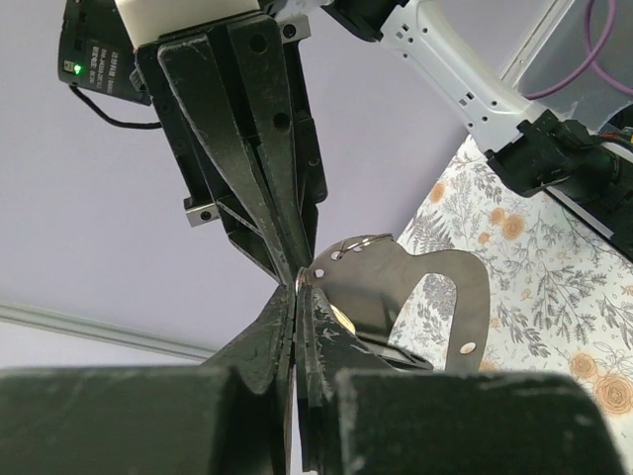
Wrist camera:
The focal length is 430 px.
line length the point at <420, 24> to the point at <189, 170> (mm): 351
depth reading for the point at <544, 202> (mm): 588
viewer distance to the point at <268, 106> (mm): 179
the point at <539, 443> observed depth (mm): 30
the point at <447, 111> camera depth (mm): 785
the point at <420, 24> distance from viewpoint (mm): 453
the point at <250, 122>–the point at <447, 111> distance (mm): 685
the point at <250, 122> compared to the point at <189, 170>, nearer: point at <250, 122>
